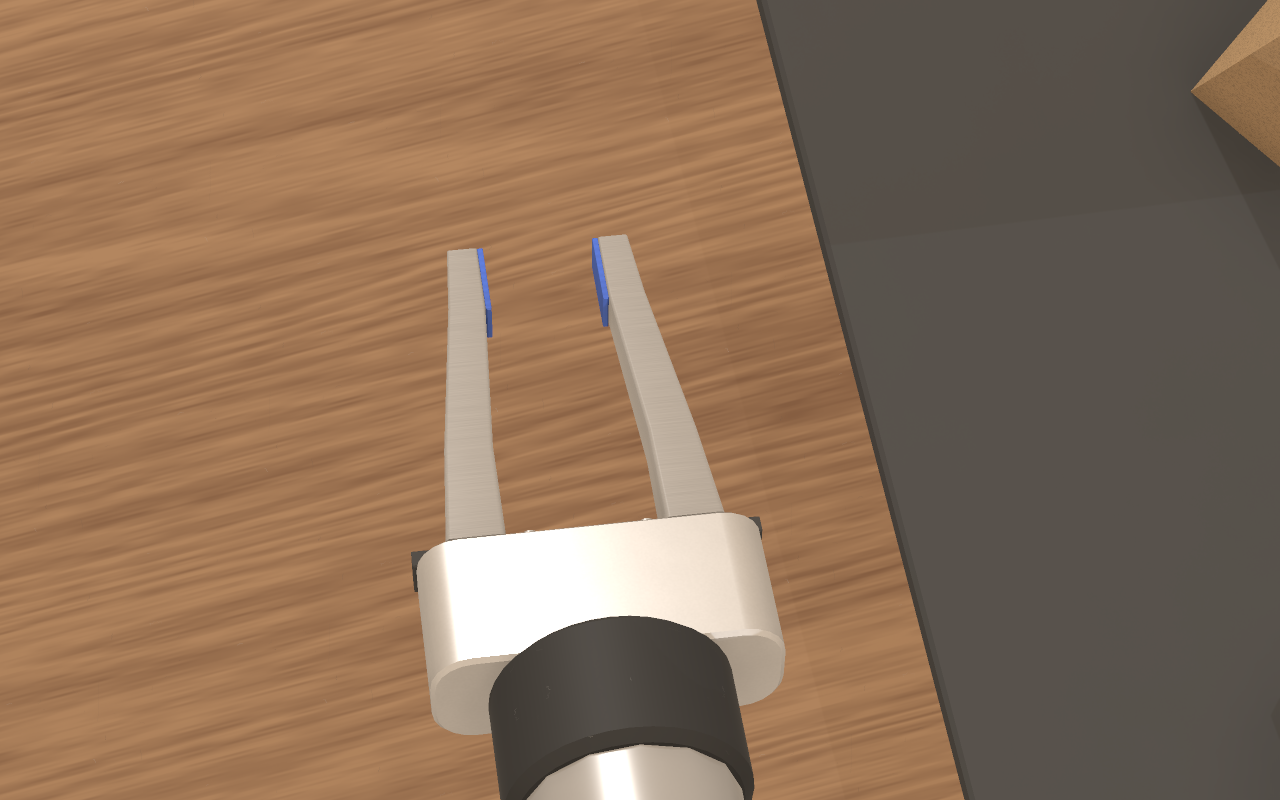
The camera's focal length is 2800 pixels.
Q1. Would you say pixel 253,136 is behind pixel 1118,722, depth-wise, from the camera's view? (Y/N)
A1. Y

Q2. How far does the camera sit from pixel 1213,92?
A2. Approximately 106.0 centimetres.

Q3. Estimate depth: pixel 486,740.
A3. Pixel 486,740 sits about 176.6 centimetres away.

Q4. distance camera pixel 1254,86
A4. Looks like 100.9 centimetres.

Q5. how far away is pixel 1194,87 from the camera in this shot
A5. Its depth is about 108.3 centimetres.

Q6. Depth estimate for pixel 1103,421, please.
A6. Maybe 108.4 centimetres.

